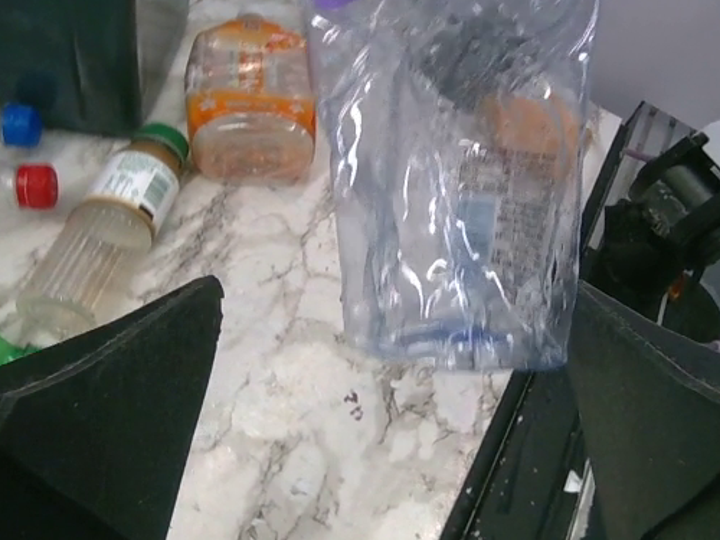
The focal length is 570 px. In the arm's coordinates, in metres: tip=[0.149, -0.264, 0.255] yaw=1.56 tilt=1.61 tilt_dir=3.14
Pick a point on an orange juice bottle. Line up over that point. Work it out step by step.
Orange juice bottle: pixel (252, 121)
Where the gripper would land: (286, 531)
Error right in the image ≈ -0.074 m
Error up in the image ≈ 0.265 m
Image right, in the arm's axes = (cos(yaw), sin(yaw)) = (cos(1.56), sin(1.56)) = (0.011, 1.000)
Image up, in the arm's axes = (-sin(yaw), cos(yaw)) = (-1.000, 0.011)
Move = error right * image right + error up * image up = -0.074 * (0.011, 1.000) + 0.265 * (-1.000, 0.011) = (-0.266, -0.071) m
New position = tip + move = (0.149, -0.264) + (-0.266, -0.071) = (-0.117, -0.335) m
Distance to move = sqrt((-0.266)^2 + (-0.071)^2) = 0.275 m
Lined up to begin with (within 0.02 m)? 0.275 >= 0.02, so no
